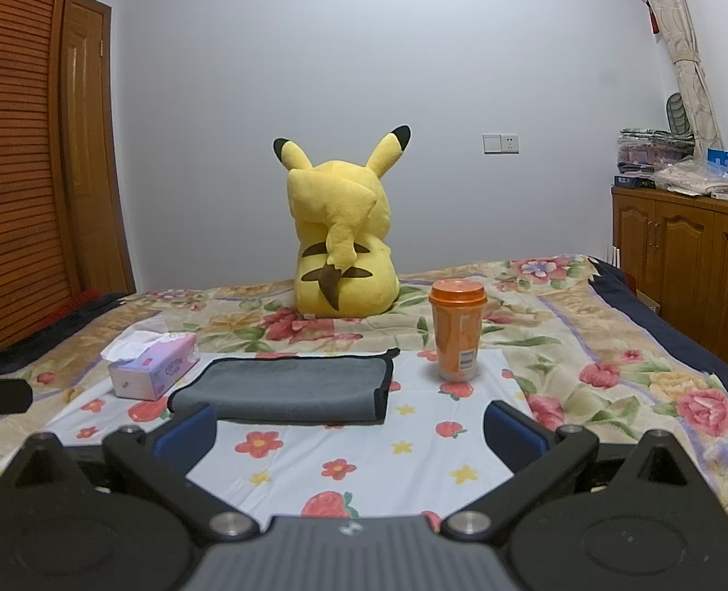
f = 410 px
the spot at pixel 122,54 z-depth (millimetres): 1687
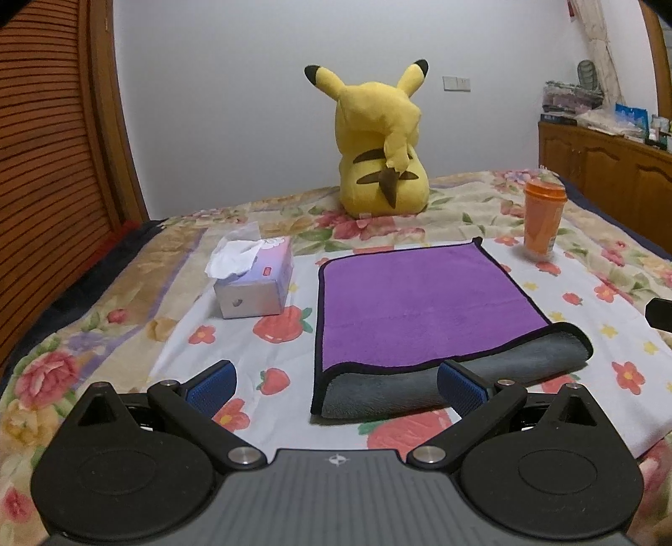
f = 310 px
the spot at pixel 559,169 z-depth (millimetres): 1456
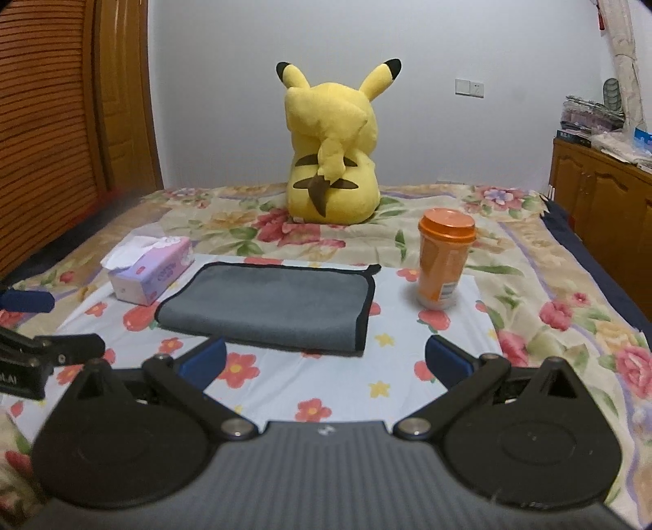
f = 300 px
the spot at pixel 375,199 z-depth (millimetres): 772
